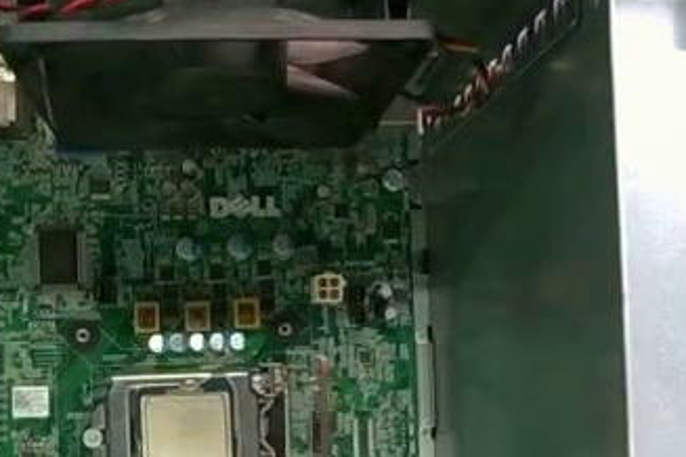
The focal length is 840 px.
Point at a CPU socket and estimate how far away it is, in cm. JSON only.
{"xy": [194, 441], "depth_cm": 30.4}
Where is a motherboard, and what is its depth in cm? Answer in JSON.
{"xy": [82, 401], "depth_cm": 30.6}
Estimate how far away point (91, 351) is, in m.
0.31
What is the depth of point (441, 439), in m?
0.32
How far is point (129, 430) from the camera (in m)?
0.30
